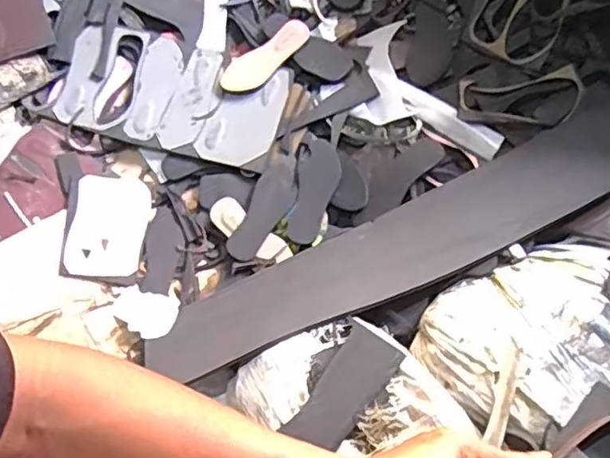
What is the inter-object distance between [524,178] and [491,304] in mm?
285

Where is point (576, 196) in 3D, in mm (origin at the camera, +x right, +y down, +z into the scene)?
(501, -59, 1130)

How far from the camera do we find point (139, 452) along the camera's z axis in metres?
0.350

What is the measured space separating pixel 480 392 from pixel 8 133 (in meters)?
1.218

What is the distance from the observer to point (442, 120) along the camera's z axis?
130.5cm

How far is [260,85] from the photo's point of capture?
55.11 inches

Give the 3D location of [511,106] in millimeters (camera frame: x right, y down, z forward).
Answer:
(429, -253, 1282)

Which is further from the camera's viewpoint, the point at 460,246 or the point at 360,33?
the point at 360,33

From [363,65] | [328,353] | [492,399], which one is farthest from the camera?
[363,65]

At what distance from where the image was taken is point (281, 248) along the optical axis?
133.1 centimetres

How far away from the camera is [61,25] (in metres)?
1.454

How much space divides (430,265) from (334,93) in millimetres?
477

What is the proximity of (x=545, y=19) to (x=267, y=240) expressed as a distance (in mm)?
726

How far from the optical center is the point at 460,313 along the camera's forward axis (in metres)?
1.083

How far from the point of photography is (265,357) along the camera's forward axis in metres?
1.131

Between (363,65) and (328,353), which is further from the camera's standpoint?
(363,65)

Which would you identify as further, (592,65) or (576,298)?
(592,65)

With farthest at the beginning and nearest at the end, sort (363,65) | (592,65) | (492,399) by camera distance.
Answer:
(363,65), (592,65), (492,399)

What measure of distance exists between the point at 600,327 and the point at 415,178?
48.6 centimetres

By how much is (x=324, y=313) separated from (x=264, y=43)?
26.95 inches

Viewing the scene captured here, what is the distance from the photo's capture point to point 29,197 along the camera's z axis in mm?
1394

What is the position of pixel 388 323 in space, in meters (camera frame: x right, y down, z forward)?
(0.158, 0.180, 1.142)

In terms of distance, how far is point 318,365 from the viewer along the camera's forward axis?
110.7 cm
